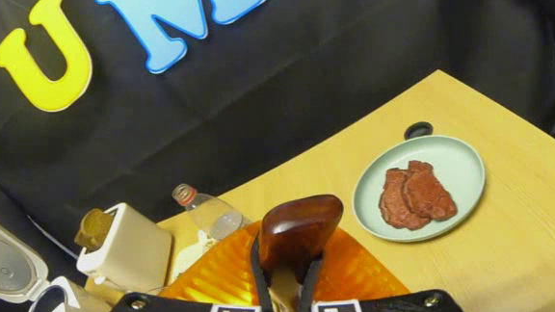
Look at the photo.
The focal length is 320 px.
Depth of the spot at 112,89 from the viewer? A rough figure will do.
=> about 705 mm
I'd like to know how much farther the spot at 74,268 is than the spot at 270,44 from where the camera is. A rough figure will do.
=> about 261 mm
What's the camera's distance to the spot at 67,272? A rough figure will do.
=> about 906 mm
